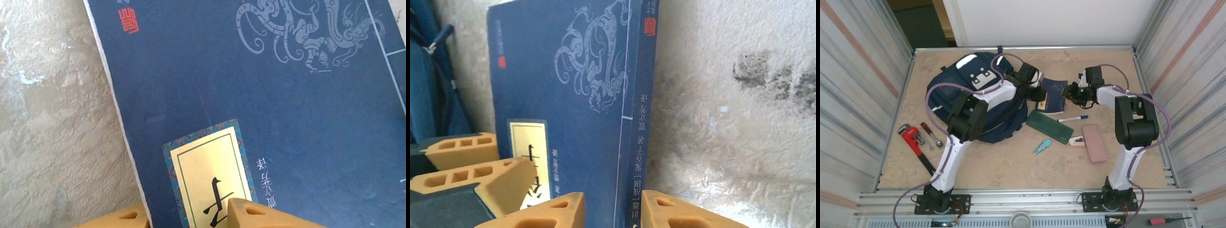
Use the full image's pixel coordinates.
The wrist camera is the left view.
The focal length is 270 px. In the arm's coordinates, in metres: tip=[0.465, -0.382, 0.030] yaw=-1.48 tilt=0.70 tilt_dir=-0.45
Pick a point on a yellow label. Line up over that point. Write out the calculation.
Yellow label: pixel (211, 177)
Spot straight below the gripper: (190, 211)
Error right in the image ≈ 0.002 m
Error up in the image ≈ 0.013 m
Image right, in the arm's axes = (cos(yaw), sin(yaw)) = (cos(-1.48), sin(-1.48)) = (0.091, -0.996)
Image up, in the arm's axes = (-sin(yaw), cos(yaw)) = (0.996, 0.091)
Move = error right × image right + error up × image up = 0.002 × (0.091, -0.996) + 0.013 × (0.996, 0.091) = (0.013, -0.001) m
Goal = tip + move = (0.465, -0.382) + (0.013, -0.001) = (0.478, -0.383) m
Distance to move = √(0.013² + (-0.001)²) = 0.013 m
Lined up before moving (within 0.02 m)? 0.013 < 0.02, so yes
